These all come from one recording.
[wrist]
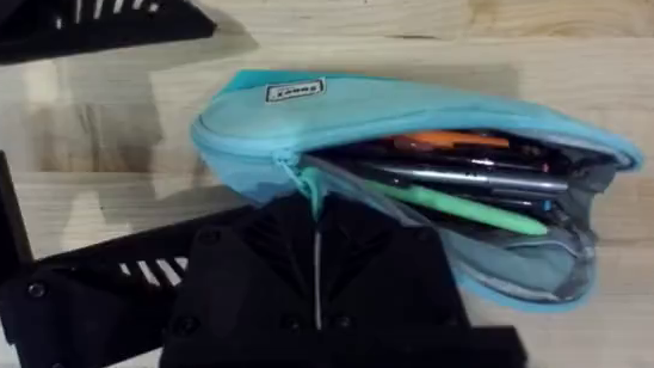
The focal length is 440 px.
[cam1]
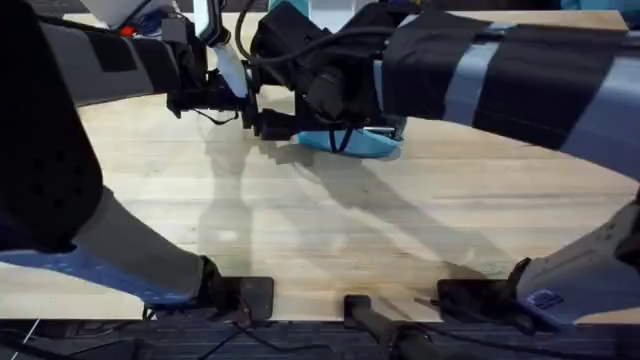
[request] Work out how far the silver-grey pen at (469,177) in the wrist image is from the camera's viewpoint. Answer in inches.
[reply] 10 inches.
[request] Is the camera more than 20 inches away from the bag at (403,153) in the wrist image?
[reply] Nope.
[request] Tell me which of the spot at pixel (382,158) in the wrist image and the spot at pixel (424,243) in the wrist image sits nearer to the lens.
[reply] The spot at pixel (424,243) in the wrist image.
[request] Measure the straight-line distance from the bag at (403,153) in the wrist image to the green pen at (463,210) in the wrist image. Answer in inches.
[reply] 2 inches.
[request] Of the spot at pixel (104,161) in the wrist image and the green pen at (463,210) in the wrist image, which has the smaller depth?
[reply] The green pen at (463,210) in the wrist image.
